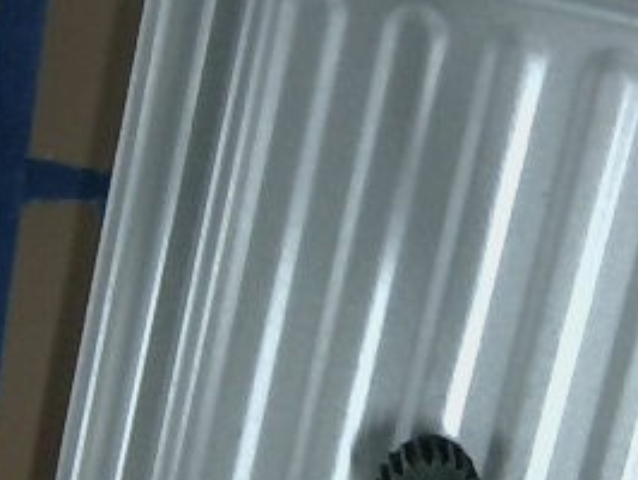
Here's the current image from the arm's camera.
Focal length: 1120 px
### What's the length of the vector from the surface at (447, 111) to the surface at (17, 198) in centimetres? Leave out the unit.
9

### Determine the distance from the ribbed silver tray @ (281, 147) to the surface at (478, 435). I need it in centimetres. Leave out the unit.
7

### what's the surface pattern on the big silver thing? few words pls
long parallel raised ribs

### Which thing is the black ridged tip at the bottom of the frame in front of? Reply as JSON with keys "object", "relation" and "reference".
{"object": "black ridged tip", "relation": "in front of", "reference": "silver metal surface"}

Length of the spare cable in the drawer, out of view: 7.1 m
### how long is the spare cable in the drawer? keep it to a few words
7.1 m

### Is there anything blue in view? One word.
Yes

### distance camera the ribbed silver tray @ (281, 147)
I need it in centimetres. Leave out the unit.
23

